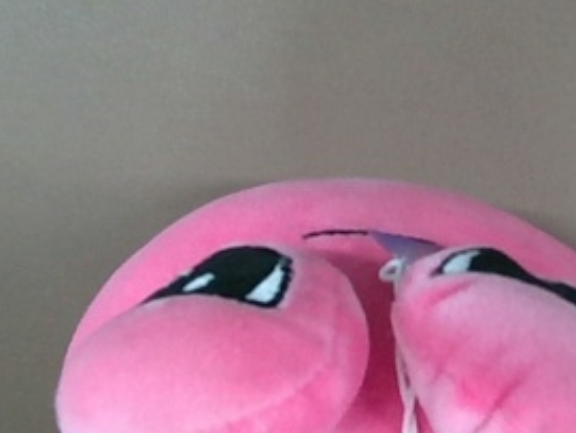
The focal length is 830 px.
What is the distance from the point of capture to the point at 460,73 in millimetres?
308

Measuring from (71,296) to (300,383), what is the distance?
221 millimetres

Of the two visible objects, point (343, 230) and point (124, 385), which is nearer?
point (124, 385)

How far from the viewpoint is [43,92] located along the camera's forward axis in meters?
0.332

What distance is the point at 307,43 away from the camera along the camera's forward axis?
315mm

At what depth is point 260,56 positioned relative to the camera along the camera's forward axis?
1.044ft

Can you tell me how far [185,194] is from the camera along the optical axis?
32.8 cm

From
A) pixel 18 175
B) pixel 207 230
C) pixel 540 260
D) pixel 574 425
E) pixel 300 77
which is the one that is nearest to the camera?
pixel 574 425

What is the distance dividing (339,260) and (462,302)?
0.169 ft

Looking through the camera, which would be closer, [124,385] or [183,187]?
[124,385]

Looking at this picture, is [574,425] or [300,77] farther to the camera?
[300,77]

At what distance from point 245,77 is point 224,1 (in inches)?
1.15

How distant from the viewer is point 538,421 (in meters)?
0.133

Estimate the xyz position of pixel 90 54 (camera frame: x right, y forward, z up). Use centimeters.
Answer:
(-7.4, 32.8, 6.2)

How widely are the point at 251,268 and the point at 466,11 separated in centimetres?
18.6

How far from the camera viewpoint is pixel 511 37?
30.4cm

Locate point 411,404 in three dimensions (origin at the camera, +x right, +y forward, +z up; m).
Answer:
(0.025, 0.166, -0.039)

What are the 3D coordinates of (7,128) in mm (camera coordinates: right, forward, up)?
(-107, 336, 34)

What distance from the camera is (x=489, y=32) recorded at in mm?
305

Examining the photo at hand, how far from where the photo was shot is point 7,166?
0.337m

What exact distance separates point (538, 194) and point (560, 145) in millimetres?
20

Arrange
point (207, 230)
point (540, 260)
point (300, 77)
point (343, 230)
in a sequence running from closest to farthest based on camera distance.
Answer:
point (343, 230), point (207, 230), point (540, 260), point (300, 77)

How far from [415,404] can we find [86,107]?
0.687 feet
